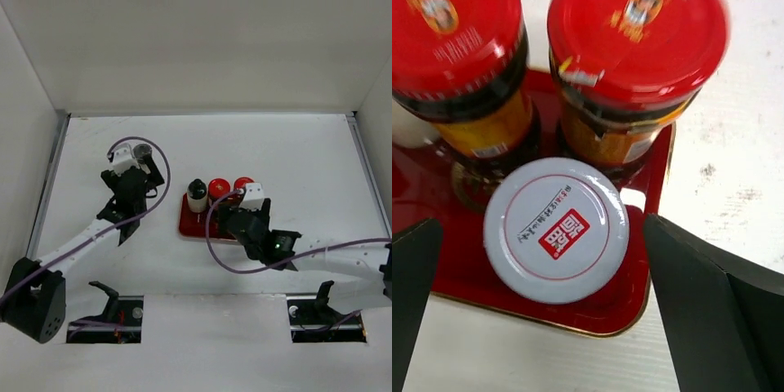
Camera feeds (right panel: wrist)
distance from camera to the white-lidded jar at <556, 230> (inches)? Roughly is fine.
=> 6 inches
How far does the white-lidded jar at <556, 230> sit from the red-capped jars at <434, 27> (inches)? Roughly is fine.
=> 4 inches
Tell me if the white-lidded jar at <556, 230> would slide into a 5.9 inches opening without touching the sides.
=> yes
